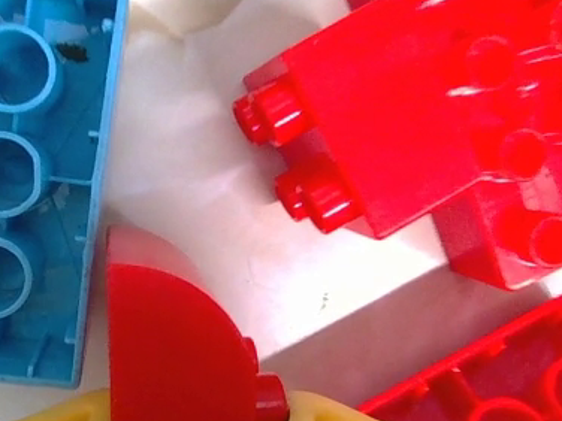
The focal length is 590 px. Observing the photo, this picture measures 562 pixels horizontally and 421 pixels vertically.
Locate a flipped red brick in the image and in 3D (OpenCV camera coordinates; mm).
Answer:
[535, 406], at (44, 35, 110)

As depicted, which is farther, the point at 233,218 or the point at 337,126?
the point at 233,218

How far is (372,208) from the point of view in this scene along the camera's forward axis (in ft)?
0.293

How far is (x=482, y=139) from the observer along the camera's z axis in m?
0.104

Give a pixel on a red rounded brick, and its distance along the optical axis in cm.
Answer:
(169,368), 7.3 cm

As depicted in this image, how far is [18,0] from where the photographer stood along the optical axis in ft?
0.309

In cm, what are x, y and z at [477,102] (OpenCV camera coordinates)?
(3.2, -1.8, 10.2)

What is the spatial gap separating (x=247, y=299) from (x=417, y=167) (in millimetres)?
45

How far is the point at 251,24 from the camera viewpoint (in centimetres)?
11.3

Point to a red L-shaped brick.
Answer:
[461, 115]

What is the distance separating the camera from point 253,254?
117 mm

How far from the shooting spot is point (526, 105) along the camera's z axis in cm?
10.6

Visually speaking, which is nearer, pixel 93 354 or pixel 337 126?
pixel 337 126

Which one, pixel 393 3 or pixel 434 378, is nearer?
pixel 393 3

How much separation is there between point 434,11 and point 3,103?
71 millimetres

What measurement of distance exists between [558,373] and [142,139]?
8.7 centimetres

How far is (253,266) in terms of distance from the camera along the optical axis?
0.386 feet

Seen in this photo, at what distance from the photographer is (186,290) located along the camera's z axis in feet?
0.231

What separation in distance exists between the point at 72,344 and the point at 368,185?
0.187 feet

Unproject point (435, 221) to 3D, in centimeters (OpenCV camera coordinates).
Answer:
(3.1, 0.2, 12.4)
